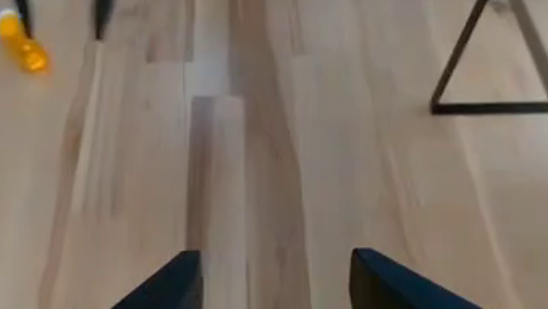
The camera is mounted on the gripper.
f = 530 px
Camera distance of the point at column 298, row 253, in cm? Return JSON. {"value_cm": 37.3}
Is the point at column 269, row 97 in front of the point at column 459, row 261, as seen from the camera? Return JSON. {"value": false}
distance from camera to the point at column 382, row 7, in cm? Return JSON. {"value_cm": 52.1}
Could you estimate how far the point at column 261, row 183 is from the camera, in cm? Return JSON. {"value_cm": 40.4}
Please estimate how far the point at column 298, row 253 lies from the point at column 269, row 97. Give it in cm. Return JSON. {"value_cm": 14.4}
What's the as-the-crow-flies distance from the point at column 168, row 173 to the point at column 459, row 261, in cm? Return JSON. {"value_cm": 22.3}
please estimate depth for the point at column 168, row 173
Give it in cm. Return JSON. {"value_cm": 40.3}
